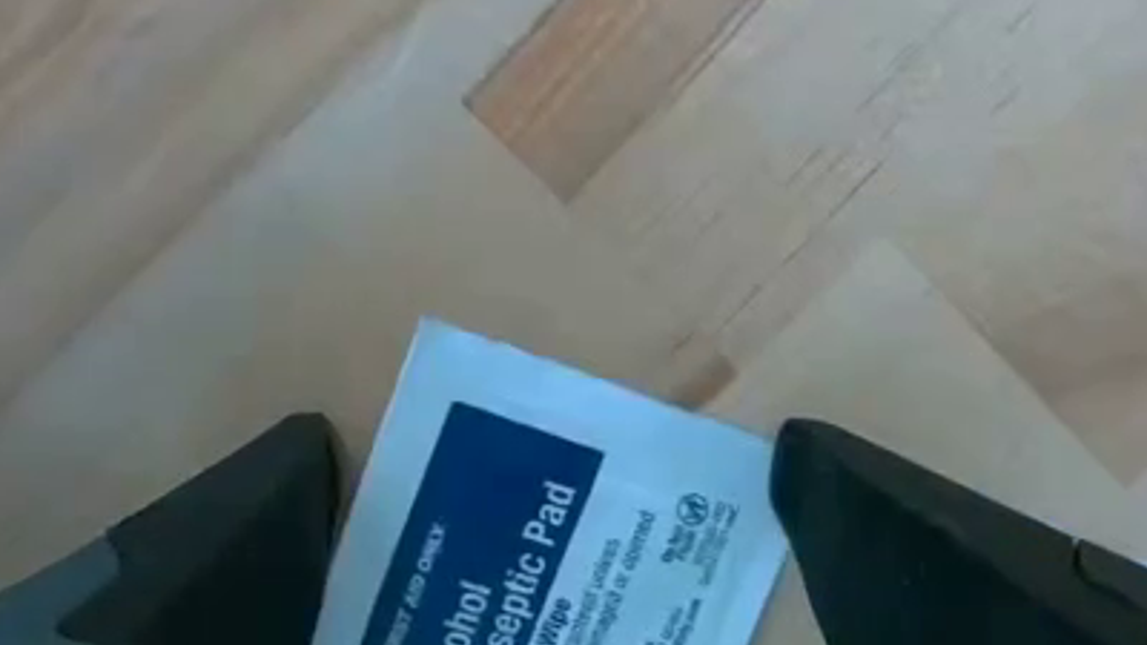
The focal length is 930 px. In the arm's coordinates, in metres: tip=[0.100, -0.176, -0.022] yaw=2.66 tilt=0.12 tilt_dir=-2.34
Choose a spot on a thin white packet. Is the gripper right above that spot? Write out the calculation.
Thin white packet: at (560, 554)
Going straight down, the gripper lands at: (579, 469)
Gap right in the image ≈ -0.002 m
Gap up in the image ≈ -0.010 m
Image right, in the arm's axes = (cos(yaw), sin(yaw)) = (cos(2.66), sin(2.66)) = (-0.886, 0.463)
Image up, in the arm's axes = (-sin(yaw), cos(yaw)) = (-0.463, -0.886)
Move = gap right · image right + gap up · image up = -0.002 · (-0.886, 0.463) + (-0.010) · (-0.463, -0.886) = (0.006, 0.008) m
Goal = tip + move = (0.100, -0.176) + (0.006, 0.008) = (0.106, -0.168) m
Length of the move = √(0.006² + 0.008²) = 0.010 m
Lined up (within 0.02 m)? 0.010 < 0.02, so yes
